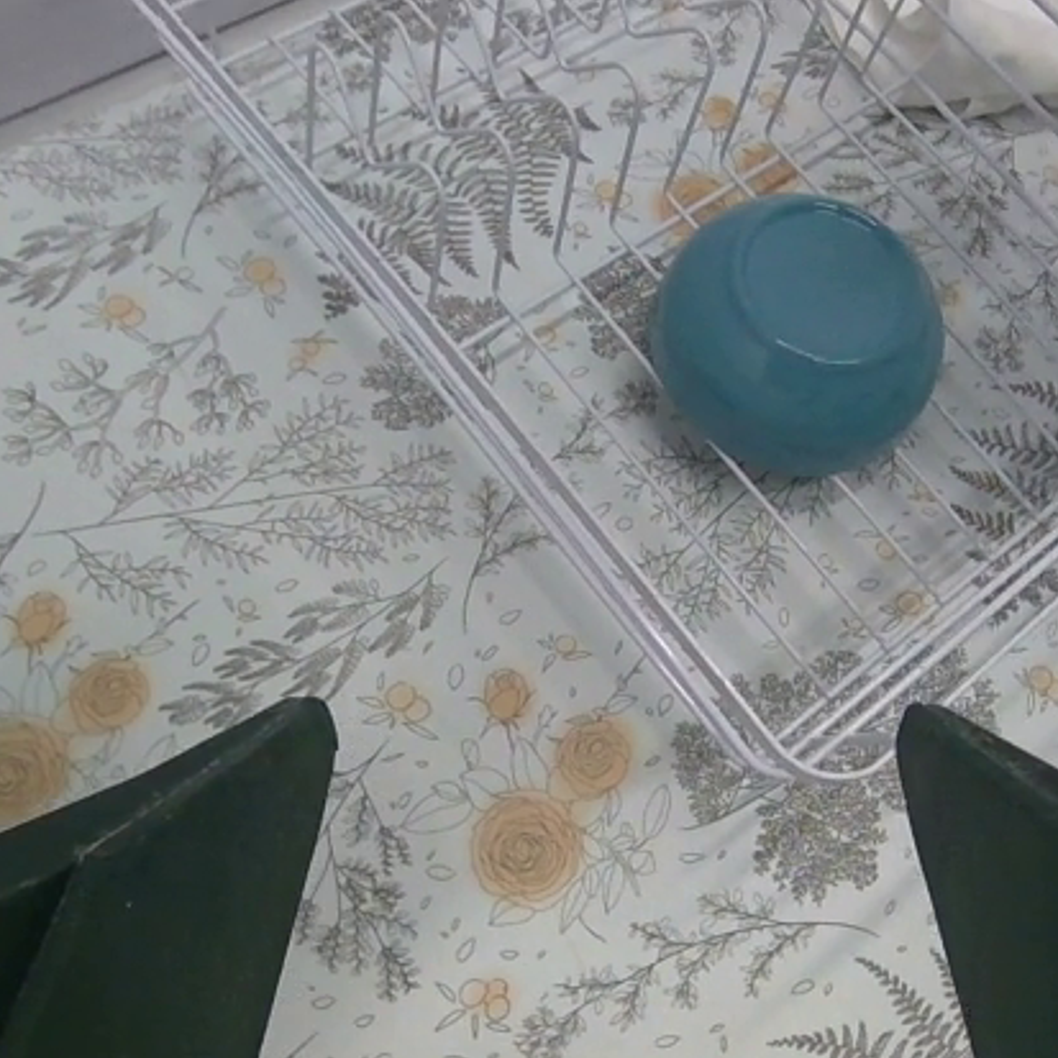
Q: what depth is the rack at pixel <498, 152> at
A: about 45.2 centimetres
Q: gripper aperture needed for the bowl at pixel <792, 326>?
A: about 10.8 centimetres
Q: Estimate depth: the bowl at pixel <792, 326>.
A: about 35.8 centimetres
